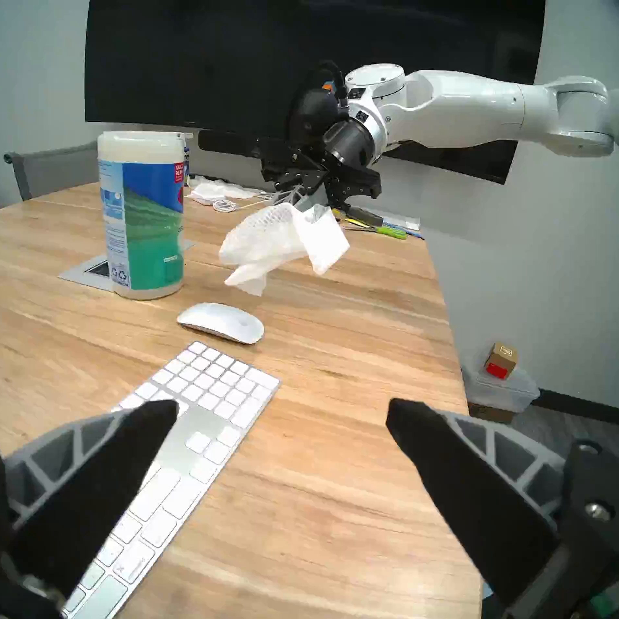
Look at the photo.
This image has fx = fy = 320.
The length of the mouse is about 10.8cm.
When the mouse and the wipe are compared by camera distance, the farther is the mouse.
